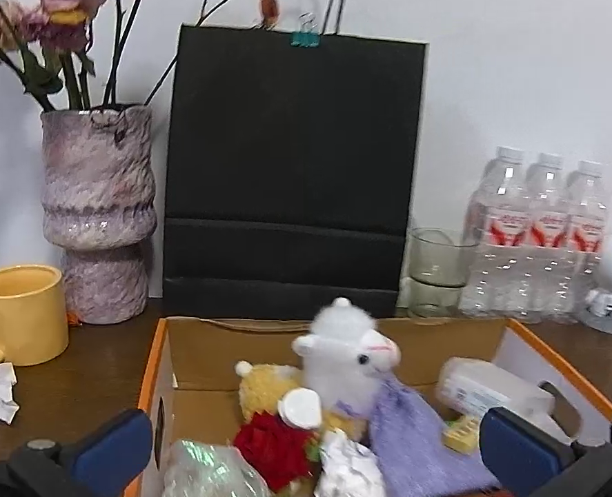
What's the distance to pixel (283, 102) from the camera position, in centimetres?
The distance between the lens and pixel (283, 102) is 50.2 cm.
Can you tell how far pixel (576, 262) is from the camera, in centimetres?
The z-distance from the camera to pixel (576, 262) is 62.8 cm.
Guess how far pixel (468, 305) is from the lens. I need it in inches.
Pixel (468, 305) sits 25.5 in from the camera.
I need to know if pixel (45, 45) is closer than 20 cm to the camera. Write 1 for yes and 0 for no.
0
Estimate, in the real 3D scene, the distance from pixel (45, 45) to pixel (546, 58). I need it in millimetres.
The 3D distance between pixel (45, 45) and pixel (546, 58) comes to 585 mm.
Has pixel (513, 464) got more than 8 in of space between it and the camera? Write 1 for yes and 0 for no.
0
